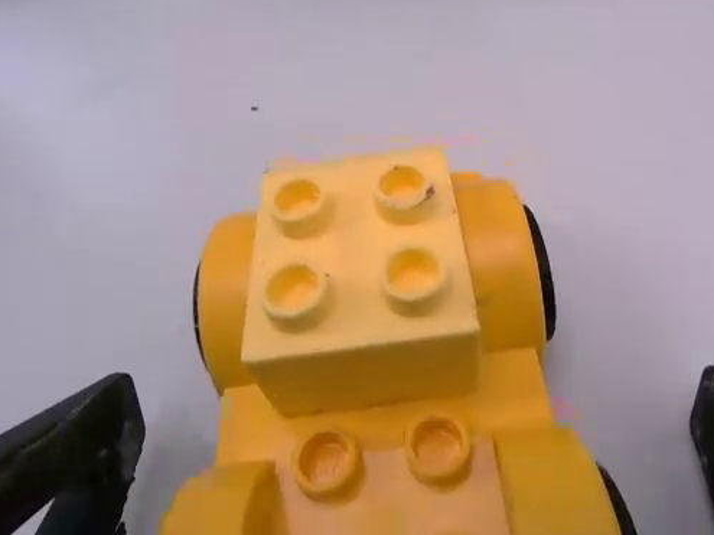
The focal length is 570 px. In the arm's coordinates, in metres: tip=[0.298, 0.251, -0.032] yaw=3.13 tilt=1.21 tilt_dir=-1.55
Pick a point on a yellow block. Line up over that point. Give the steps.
Yellow block: at (361, 276)
Going straight down, the gripper lands at: (418, 403)
Gap right in the image ≈ -0.005 m
Gap up in the image ≈ 0.006 m
Image right, in the arm's axes = (cos(yaw), sin(yaw)) = (cos(3.13), sin(3.13)) = (-1.000, 0.012)
Image up, in the arm's axes = (-sin(yaw), cos(yaw)) = (-0.012, -1.000)
Move = gap right × image right + gap up × image up = -0.005 × (-1.000, 0.012) + 0.006 × (-0.012, -1.000) = (0.005, -0.006) m
New position = tip + move = (0.298, 0.251) + (0.005, -0.006) = (0.303, 0.245) m
Distance to move = √(0.005² + (-0.006)²) = 0.008 m
Lined up already (within 0.02 m)? 0.008 < 0.02, so yes
